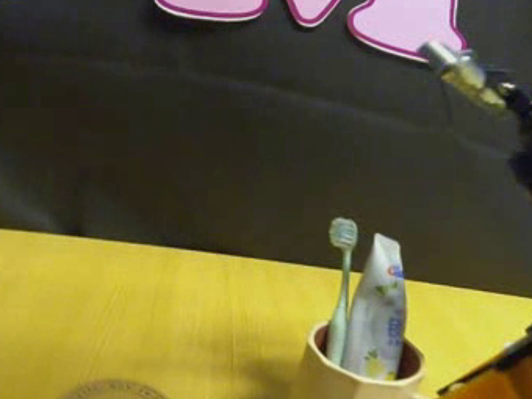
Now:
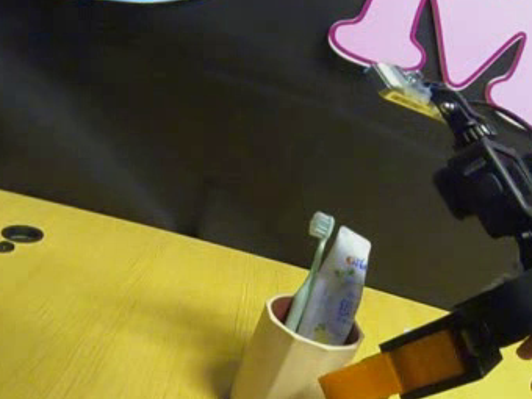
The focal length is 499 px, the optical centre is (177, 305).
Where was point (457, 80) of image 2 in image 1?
[310, 15]
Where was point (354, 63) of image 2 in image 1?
[189, 19]
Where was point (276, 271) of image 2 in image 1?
[166, 258]
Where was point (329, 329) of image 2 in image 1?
moved
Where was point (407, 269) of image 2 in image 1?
[311, 234]
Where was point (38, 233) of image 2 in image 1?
out of view
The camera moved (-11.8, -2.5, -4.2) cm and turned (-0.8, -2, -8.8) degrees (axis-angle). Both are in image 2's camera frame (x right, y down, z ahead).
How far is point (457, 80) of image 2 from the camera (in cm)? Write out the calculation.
In image 1: (310, 15)
Lens distortion: too large to triangulate
Estimated depth ≈ 46.5 cm
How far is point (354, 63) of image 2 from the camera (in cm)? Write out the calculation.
In image 1: (189, 19)
Lens distortion: too large to triangulate
Estimated depth ≈ 48.3 cm
